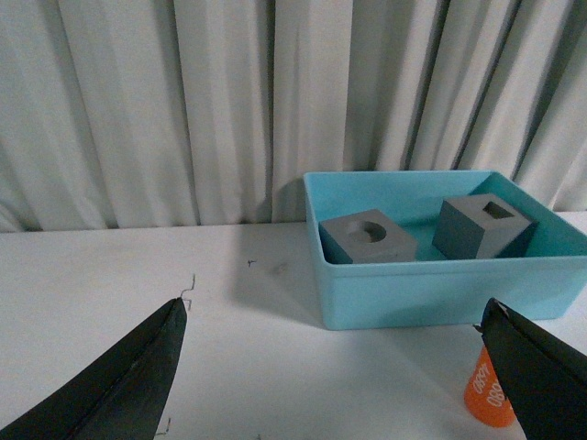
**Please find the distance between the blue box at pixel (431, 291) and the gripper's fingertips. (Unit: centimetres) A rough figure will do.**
33 cm

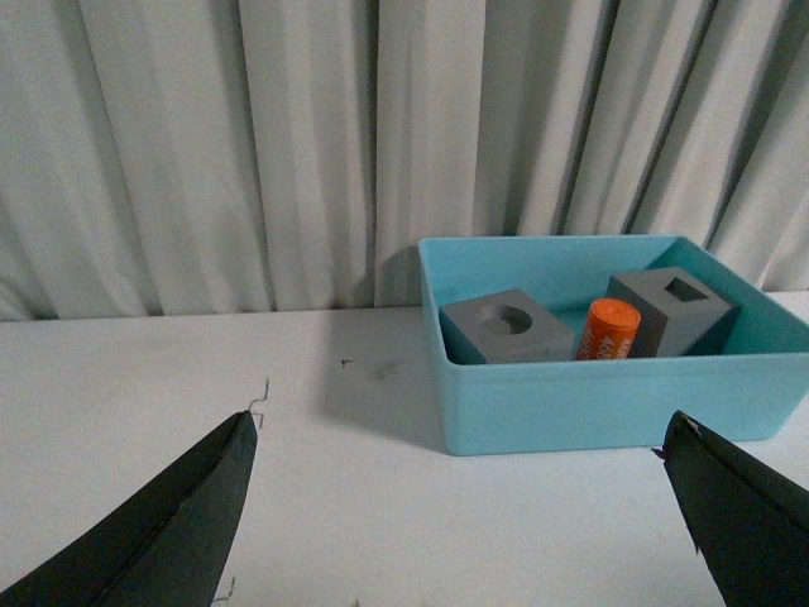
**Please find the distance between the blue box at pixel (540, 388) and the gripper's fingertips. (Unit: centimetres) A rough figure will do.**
30 cm

